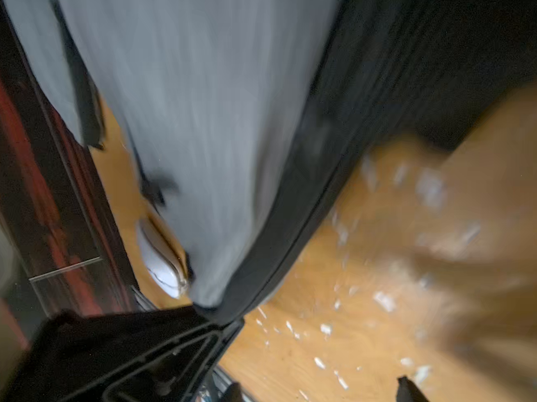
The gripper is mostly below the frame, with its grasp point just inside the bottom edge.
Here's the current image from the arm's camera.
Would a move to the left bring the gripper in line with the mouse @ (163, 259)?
yes
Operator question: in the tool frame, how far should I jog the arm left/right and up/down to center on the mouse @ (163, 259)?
162 millimetres left, then 65 millimetres down
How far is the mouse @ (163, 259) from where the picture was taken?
304 millimetres
